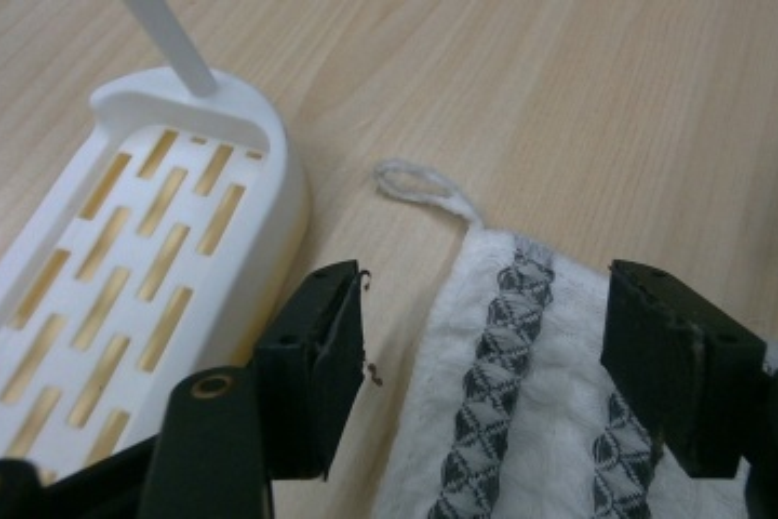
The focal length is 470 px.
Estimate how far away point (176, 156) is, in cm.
13.3
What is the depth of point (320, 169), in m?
0.15
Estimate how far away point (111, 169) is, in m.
0.13
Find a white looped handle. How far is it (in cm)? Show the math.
Pixel: (452, 200)
Edges: (374, 168), (471, 204)
Size in pixels = √((471 − 374)² + (204 − 168)²) = 103 px
True size ≈ 3.1 cm
Distance = focal length × true size ÷ size in pixels = 470 × 3.1 ÷ 103 = 14.1 cm
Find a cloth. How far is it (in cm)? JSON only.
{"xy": [521, 444], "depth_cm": 11.6}
